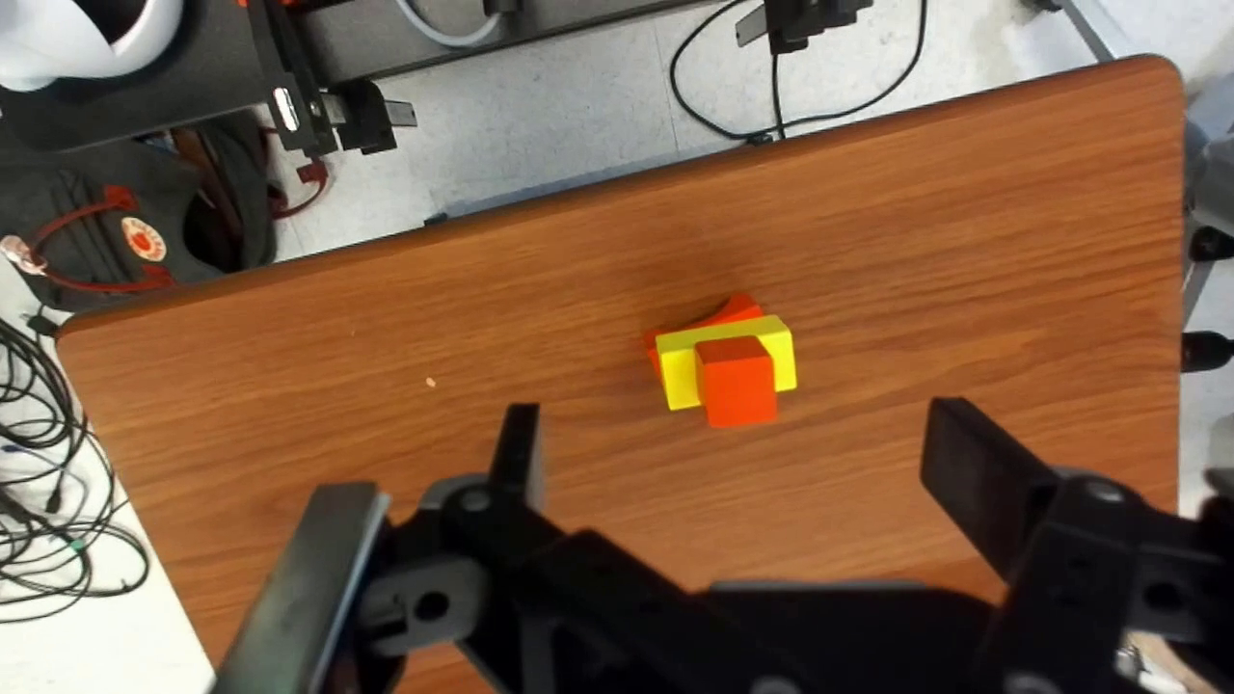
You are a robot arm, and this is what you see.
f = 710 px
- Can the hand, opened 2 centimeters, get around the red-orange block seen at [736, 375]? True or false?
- false
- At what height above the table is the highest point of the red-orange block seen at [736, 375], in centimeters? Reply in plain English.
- It reaches 8.2 centimeters.
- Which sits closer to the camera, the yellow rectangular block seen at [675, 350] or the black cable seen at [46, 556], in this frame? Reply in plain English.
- It looks like the yellow rectangular block is nearer.
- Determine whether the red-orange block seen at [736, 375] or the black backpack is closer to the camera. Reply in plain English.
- Pretty sure it's the red-orange block.
